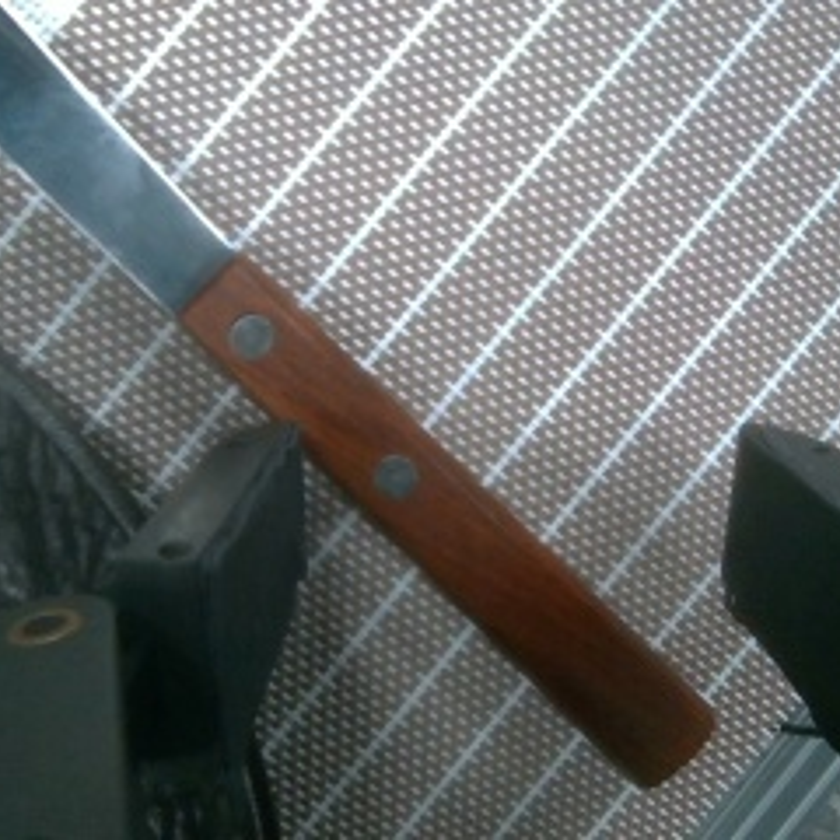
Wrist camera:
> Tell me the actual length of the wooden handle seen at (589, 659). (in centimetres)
9.9 centimetres
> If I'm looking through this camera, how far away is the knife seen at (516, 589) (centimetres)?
11.2 centimetres
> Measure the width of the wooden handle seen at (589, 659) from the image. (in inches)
0.6 inches
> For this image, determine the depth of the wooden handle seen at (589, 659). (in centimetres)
11.3 centimetres
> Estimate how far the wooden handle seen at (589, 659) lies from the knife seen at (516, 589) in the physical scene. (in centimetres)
1.6 centimetres
